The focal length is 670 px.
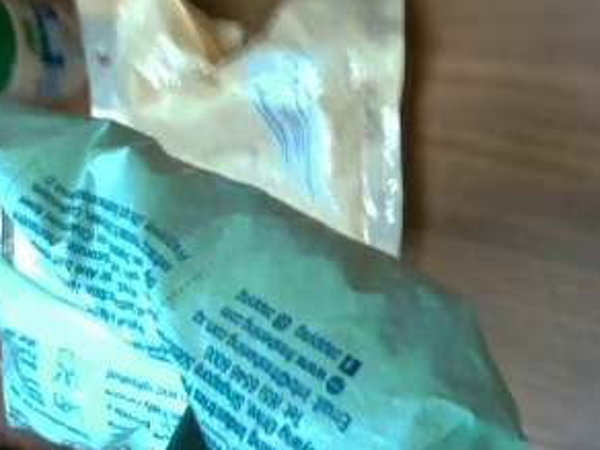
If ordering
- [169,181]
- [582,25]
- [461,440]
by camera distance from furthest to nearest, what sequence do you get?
[582,25] > [169,181] > [461,440]

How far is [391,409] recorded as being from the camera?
0.068 metres

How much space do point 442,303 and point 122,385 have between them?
0.051 m

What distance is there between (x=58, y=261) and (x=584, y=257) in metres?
0.234

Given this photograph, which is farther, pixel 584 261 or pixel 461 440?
pixel 584 261

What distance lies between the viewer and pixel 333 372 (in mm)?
71

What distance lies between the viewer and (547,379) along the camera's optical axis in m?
0.296

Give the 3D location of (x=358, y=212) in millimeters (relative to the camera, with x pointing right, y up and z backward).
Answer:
(27, 6, -309)

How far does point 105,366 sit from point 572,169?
0.225 meters

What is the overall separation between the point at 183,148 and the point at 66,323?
0.244 metres

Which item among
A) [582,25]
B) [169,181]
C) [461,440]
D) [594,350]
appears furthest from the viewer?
[594,350]

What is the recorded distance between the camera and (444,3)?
0.957ft

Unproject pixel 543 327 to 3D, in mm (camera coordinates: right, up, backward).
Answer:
(106, -44, -293)

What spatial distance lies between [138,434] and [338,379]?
4.8 cm

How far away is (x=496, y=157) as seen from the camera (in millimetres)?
291

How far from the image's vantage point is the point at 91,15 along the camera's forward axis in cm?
36.0

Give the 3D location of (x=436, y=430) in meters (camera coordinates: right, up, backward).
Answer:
(0.014, -0.020, -0.068)

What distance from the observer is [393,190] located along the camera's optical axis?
0.300m

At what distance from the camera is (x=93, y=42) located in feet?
1.235

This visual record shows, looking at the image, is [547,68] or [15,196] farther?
[547,68]

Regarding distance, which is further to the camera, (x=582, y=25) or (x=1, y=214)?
(x=582, y=25)

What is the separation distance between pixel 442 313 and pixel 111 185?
0.049 m

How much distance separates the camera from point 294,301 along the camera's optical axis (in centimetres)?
7.7
